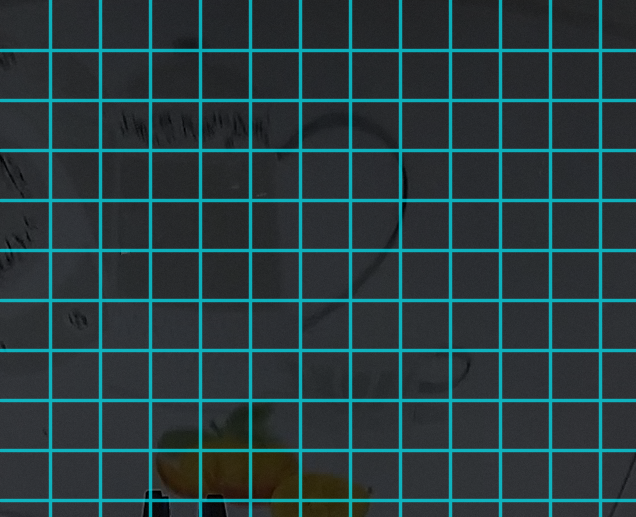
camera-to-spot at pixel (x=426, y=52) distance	20.8 cm.
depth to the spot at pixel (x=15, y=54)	20.4 cm.
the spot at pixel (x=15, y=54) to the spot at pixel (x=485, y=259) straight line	19.7 cm.
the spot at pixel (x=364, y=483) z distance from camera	25.7 cm.
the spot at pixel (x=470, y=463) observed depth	25.5 cm.
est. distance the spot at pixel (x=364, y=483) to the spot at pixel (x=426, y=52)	18.1 cm.
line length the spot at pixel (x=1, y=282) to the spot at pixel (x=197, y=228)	9.0 cm.
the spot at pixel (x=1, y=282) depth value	22.9 cm.
